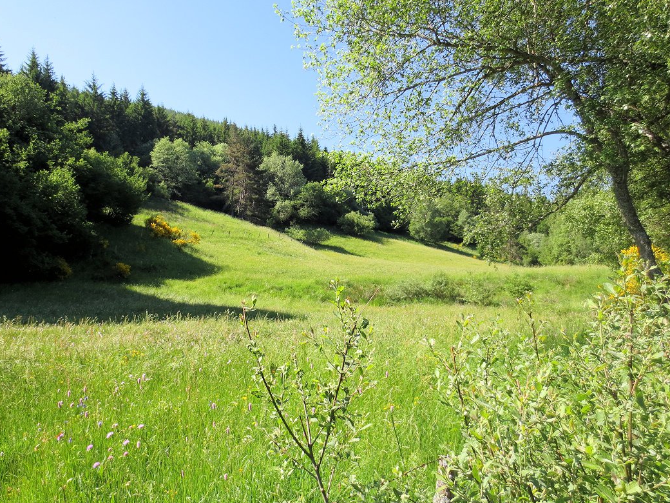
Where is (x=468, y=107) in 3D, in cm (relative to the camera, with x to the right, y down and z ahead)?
(364, -397, 928)

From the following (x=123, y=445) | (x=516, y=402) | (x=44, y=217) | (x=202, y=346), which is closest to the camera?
(x=516, y=402)

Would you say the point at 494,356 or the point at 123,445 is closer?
the point at 494,356

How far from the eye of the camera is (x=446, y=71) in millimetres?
8678

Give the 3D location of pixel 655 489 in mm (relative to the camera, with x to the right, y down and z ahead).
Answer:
(1079, 802, 1203)

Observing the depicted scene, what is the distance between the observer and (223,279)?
2495cm

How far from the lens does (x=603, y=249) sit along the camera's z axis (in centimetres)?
2238

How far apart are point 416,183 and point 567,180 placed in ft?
13.8

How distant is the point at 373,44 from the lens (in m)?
8.44

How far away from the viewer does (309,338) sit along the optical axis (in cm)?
175

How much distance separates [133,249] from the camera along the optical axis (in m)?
27.6

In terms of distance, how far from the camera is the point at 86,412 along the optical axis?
3618 millimetres

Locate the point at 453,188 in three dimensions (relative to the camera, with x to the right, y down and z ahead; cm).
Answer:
(326, -175, 937)

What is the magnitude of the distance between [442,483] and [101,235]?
3208cm

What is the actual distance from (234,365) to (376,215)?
245ft

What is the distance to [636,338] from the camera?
1.57 meters

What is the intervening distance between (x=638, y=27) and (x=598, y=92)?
4.90 feet

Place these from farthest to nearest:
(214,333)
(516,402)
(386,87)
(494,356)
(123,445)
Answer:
(386,87)
(214,333)
(123,445)
(494,356)
(516,402)

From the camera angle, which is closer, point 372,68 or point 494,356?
point 494,356

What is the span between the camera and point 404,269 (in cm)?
3664

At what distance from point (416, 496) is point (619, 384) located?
146 cm

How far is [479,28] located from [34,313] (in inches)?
691

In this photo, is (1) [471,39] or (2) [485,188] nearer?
(1) [471,39]
